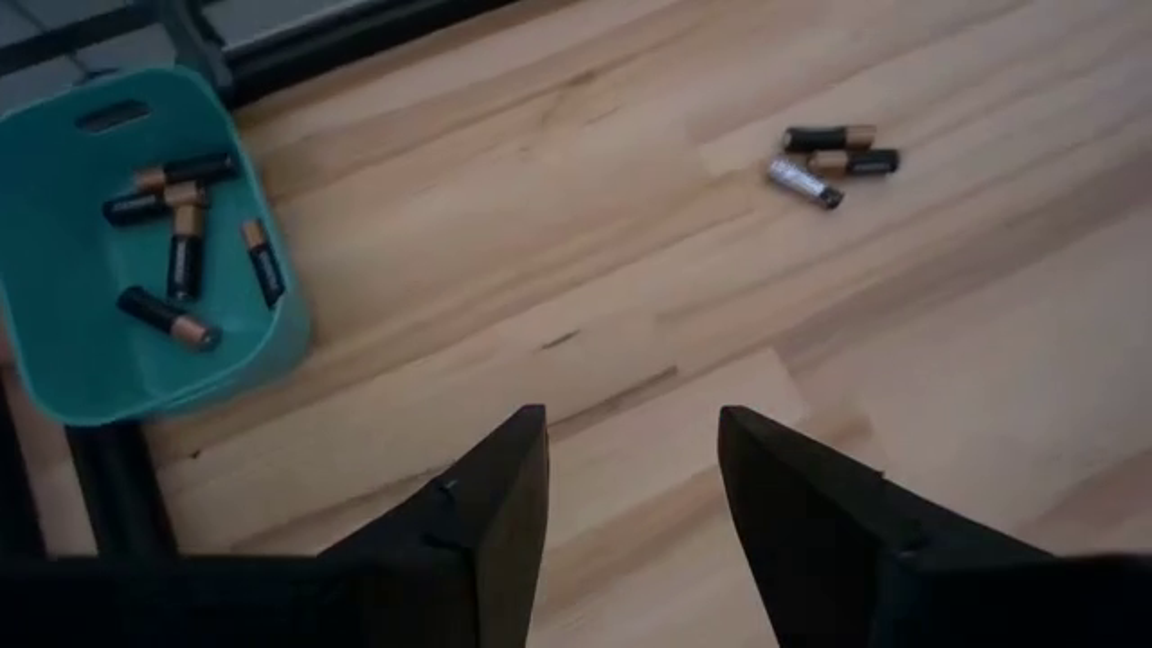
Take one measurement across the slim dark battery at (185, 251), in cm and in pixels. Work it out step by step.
Physical size ≈ 4.9 cm
Edges: (184, 299), (187, 206)
Size in the image = sqrt((187 - 184)^2 + (299 - 206)^2) = 93 px
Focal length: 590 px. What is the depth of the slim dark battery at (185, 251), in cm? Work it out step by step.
Distance from the camera = focal length * physical size / size in the image = 590 * 4.9 / 93 = 31.1 cm
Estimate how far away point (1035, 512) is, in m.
0.29
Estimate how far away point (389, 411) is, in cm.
29.2
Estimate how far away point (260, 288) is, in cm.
30.1
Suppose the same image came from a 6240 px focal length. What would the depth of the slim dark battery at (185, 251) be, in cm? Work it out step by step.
Distance from the camera = focal length * physical size / size in the image = 6240 * 4.9 / 93 = 328.8 cm
